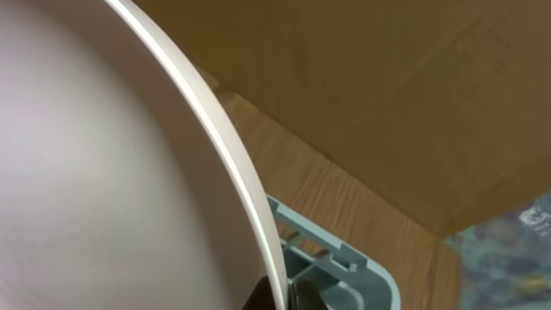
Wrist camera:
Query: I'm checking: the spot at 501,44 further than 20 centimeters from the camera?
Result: yes
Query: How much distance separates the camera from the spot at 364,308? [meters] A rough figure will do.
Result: approx. 0.37 meters
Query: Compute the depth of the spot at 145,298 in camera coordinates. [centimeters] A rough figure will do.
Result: approx. 12 centimeters
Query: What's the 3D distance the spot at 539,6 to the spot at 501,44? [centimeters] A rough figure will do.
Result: approx. 4 centimeters
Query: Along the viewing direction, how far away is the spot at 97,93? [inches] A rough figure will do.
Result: approx. 4 inches
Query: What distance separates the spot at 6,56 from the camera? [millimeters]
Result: approx. 104 millimeters
